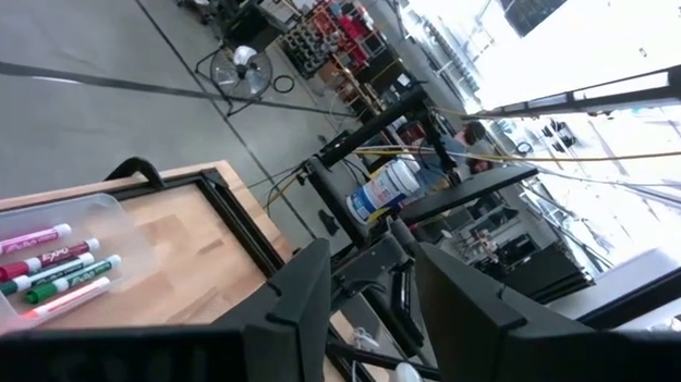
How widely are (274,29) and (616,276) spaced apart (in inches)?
174.28

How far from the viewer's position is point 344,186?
119.6 centimetres

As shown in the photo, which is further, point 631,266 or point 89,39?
point 631,266

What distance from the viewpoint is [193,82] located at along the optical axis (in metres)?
3.030

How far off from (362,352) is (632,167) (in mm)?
4468

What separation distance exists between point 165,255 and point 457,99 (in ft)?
15.823

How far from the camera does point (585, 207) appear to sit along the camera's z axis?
14.137ft

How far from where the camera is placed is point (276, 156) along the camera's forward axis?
3.495 meters

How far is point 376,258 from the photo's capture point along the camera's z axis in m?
0.477

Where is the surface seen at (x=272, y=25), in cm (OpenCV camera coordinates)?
(-72.3, -177.7, 379.8)

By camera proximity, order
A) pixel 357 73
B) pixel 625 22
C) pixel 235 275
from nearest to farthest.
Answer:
pixel 235 275
pixel 625 22
pixel 357 73

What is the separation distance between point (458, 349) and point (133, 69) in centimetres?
291.3

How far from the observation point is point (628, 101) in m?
2.039

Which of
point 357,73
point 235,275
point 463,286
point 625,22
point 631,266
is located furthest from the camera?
point 357,73

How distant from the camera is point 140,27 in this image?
284.0 cm

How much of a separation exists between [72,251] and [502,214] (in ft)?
16.255

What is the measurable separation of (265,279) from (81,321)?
390 mm

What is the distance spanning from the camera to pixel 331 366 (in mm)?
795

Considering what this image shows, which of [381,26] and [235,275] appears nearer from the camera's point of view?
[235,275]

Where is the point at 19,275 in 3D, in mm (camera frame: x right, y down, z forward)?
(-375, 99, 412)

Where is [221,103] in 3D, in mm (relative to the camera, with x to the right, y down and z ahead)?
(-1075, -789, 3213)

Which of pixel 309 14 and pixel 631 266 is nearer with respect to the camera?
pixel 631 266

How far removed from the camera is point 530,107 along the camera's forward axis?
3.668 meters
